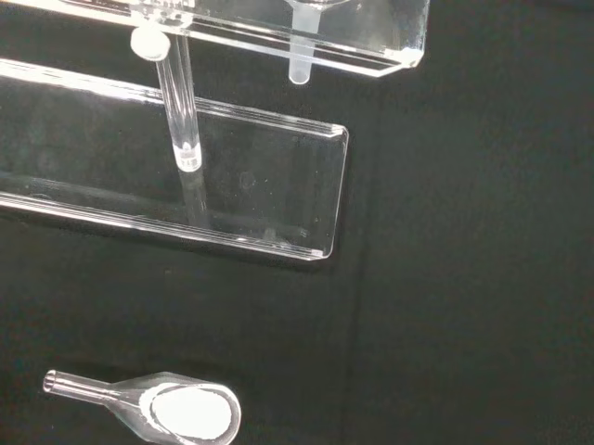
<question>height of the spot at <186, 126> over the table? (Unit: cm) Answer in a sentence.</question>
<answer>Its height is 5.9 centimetres.</answer>
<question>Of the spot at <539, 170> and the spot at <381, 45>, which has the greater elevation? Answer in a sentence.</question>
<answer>The spot at <381, 45> is higher.</answer>
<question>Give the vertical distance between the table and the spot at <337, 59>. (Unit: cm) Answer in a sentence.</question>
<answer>It's 18.3 centimetres up.</answer>
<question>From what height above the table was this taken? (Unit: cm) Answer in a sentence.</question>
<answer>It's 33.4 centimetres up.</answer>
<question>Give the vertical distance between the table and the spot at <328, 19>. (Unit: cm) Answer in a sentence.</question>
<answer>Its height is 18.7 centimetres.</answer>
